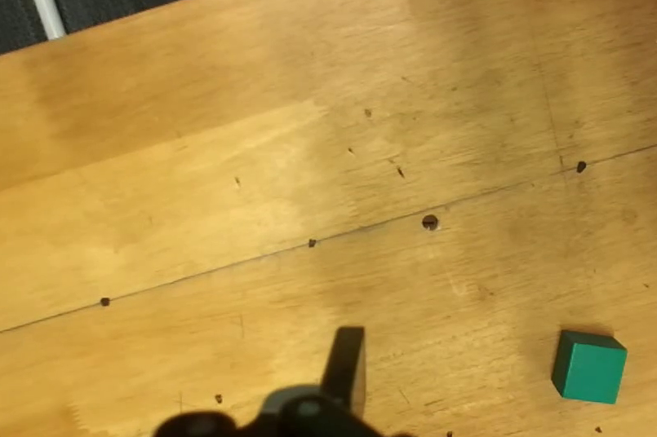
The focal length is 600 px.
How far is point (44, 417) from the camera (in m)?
0.37
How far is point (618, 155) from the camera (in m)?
0.34
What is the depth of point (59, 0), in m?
1.08
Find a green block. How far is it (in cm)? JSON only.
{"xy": [592, 355], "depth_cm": 33.7}
